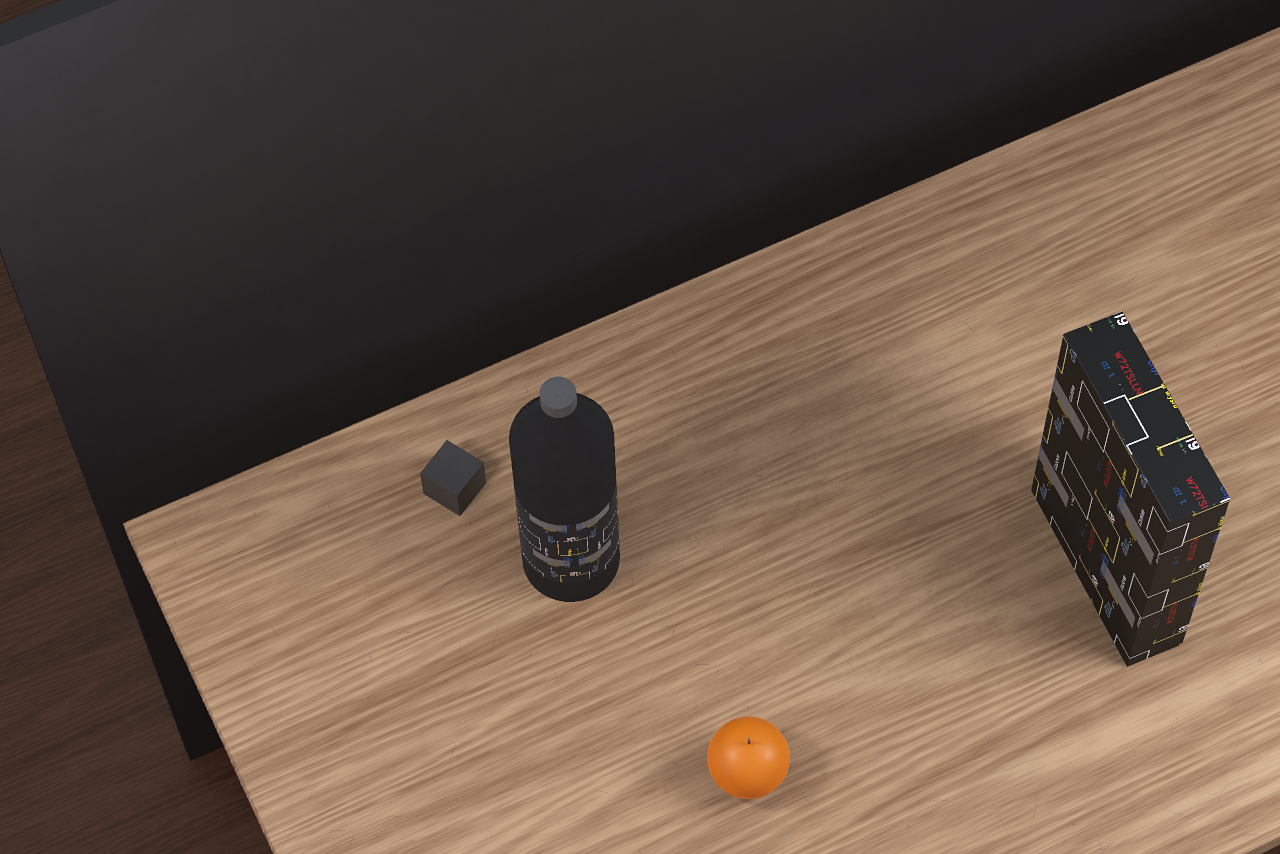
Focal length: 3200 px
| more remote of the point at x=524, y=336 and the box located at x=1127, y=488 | The point at x=524, y=336 |
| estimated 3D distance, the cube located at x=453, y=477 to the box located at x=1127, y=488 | 2.0ft |
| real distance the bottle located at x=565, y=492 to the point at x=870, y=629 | 1.1ft |
